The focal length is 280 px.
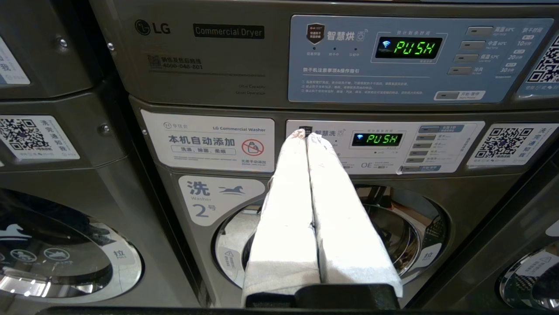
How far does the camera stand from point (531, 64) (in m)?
0.339

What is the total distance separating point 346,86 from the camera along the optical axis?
0.347 meters

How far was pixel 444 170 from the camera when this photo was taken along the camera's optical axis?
0.462 metres

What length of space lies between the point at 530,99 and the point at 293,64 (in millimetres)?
320

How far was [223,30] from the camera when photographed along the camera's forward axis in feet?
0.994

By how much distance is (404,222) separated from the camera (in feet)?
1.931

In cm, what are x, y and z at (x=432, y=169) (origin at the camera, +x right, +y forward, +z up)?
(24.2, 45.7, -1.5)

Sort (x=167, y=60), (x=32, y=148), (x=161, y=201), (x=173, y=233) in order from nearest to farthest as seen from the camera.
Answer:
(x=167, y=60), (x=32, y=148), (x=161, y=201), (x=173, y=233)

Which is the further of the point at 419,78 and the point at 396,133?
the point at 396,133

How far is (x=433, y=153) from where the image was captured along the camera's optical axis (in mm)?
431

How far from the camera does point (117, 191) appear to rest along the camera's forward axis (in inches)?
20.73

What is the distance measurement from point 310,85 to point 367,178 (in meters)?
0.199

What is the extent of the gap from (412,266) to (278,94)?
0.589 m

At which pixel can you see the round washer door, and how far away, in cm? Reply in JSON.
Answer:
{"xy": [393, 227], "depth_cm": 60.6}

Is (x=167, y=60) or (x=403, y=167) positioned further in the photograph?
(x=403, y=167)

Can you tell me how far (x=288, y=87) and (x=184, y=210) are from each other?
334 mm

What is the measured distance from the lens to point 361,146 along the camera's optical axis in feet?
1.374

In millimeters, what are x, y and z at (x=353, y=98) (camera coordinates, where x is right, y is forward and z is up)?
(90, 358, 76)
